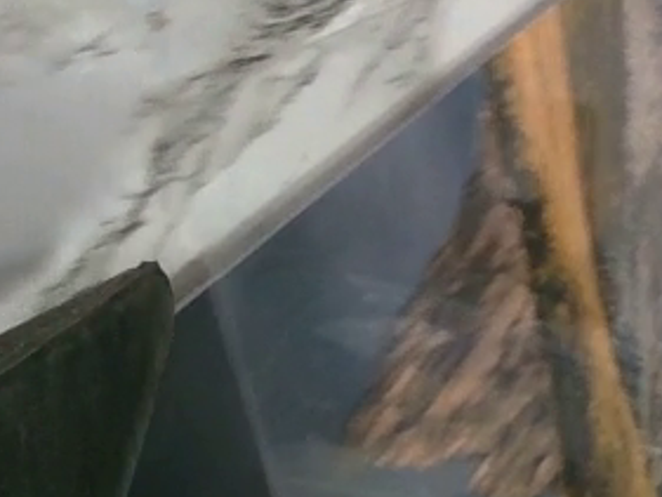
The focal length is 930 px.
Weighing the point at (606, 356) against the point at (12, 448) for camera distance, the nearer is the point at (12, 448).
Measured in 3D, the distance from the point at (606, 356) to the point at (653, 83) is 9.4 cm.
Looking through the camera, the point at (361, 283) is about 21.8 cm away.
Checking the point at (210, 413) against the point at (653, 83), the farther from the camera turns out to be the point at (653, 83).
